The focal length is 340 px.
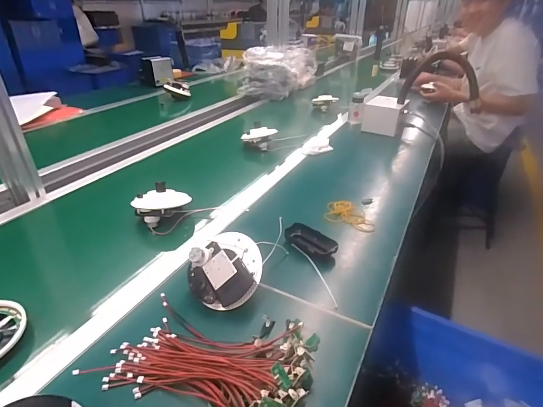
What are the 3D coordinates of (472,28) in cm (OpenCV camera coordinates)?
(100.0, -87.1, 168.1)

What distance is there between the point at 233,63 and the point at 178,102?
78.6 cm

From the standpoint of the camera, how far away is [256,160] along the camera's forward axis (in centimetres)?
112.4

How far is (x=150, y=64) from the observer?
5.848ft

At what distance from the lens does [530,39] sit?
131.2 cm

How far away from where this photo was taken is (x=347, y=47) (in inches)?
102.56

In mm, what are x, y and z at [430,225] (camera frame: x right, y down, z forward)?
(757, 104, 1611)

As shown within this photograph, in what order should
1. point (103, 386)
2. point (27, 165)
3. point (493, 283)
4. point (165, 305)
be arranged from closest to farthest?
point (103, 386) → point (165, 305) → point (27, 165) → point (493, 283)

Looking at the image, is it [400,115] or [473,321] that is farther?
[473,321]

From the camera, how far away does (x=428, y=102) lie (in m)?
1.612

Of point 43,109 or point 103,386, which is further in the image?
point 43,109

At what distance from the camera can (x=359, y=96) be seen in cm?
130.4

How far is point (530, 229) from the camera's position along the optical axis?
1934 mm

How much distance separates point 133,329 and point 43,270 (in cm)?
62.6

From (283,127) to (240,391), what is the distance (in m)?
1.487

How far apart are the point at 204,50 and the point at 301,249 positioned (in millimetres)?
2412

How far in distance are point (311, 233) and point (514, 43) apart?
4.235ft

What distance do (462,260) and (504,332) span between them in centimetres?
37.3

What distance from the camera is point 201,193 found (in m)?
1.149

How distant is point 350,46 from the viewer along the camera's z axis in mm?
2603

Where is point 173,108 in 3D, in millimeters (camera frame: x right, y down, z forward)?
(-470, -452, 1616)

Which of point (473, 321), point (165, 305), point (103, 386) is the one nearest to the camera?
point (103, 386)

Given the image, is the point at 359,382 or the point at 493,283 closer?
the point at 359,382
